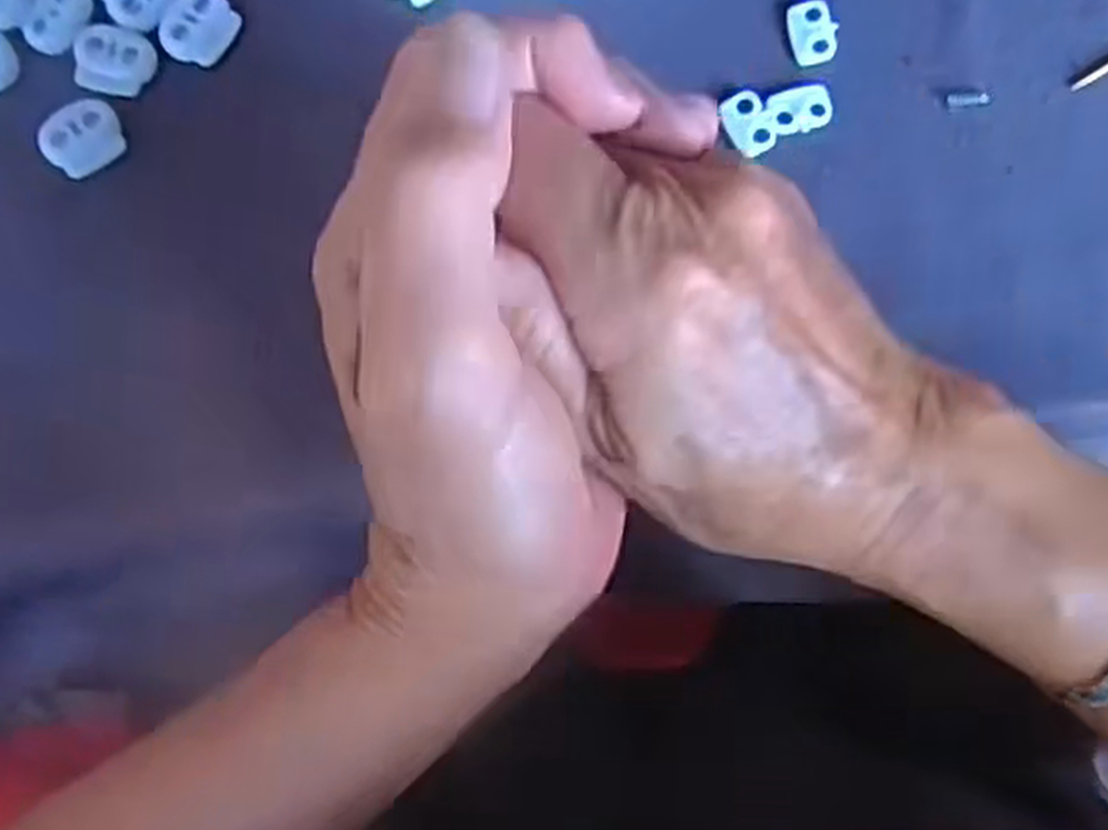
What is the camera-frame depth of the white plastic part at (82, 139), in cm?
29.9
